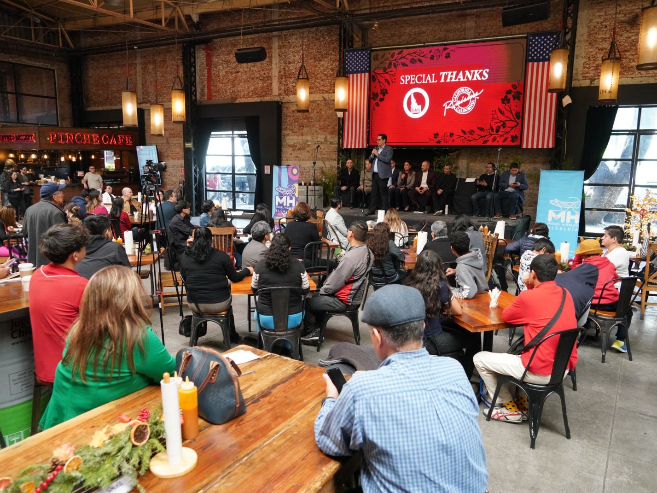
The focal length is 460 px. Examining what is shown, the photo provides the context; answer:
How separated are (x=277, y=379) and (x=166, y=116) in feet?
46.3

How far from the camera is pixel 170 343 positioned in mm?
4780

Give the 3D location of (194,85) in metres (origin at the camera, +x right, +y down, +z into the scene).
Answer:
(-3.99, -4.80, 13.78)

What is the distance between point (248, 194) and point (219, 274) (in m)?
10.4

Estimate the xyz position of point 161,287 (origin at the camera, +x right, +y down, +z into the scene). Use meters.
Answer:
(-1.87, 0.46, 5.20)

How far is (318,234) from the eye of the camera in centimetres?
578

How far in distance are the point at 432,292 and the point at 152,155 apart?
1324cm

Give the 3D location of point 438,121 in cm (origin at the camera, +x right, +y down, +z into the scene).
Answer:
(252, -285, 1039)

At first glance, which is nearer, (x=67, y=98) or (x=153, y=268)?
(x=153, y=268)

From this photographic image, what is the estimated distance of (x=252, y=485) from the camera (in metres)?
1.38

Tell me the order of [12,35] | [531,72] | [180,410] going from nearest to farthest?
1. [180,410]
2. [531,72]
3. [12,35]

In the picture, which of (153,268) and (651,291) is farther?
(651,291)

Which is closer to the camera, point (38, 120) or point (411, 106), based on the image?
point (411, 106)

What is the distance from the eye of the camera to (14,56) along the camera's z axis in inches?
567

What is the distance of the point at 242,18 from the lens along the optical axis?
12.4 metres

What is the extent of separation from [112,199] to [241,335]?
759 centimetres

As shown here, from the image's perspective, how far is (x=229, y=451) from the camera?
155 centimetres

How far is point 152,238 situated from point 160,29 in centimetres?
1030

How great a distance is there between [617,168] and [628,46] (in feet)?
7.98

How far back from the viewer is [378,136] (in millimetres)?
10732

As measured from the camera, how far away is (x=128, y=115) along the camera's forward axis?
841 cm

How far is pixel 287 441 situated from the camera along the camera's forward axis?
5.28ft

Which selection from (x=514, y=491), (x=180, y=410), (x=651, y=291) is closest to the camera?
(x=180, y=410)
